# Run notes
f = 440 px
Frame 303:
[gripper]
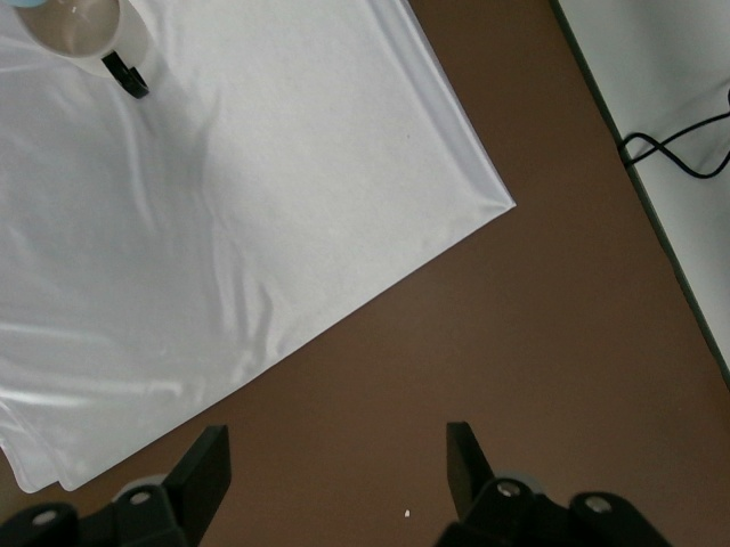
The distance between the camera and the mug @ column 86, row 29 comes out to 0.464 meters.
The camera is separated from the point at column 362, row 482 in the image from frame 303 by 0.619 meters.
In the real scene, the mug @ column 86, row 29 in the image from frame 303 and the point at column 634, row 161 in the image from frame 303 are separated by 0.691 meters, point to point.
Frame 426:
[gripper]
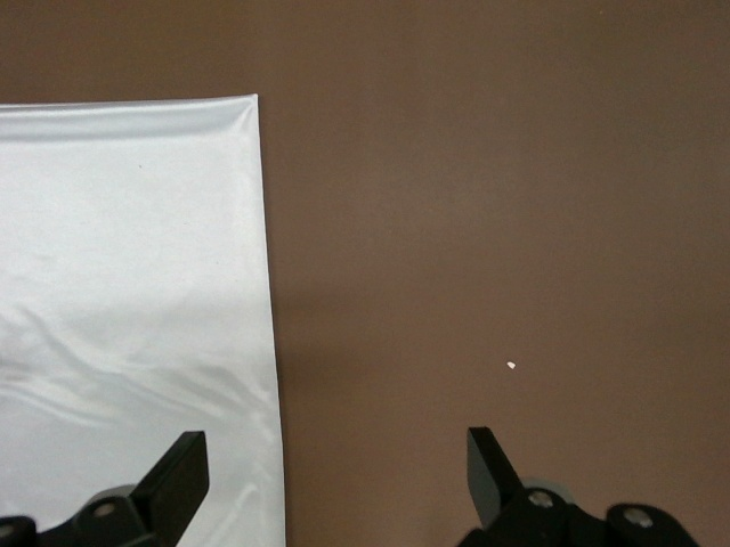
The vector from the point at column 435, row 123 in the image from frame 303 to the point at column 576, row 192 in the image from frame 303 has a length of 0.220 meters.
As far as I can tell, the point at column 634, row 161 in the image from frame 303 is 0.606 meters from the camera.
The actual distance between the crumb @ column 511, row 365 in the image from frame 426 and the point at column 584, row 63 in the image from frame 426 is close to 0.391 meters.
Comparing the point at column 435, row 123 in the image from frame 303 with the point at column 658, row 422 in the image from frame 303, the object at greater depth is the point at column 658, row 422 in the image from frame 303.
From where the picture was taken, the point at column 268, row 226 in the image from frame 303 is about 0.542 meters away.
